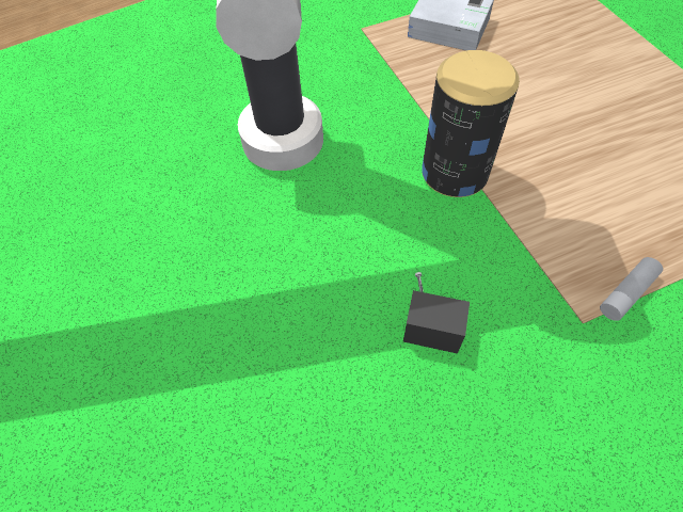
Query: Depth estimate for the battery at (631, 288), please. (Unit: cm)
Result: 42
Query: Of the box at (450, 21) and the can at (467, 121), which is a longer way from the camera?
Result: box
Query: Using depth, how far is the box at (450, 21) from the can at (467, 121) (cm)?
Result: 25
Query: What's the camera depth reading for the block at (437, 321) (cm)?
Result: 40
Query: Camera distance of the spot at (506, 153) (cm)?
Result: 53
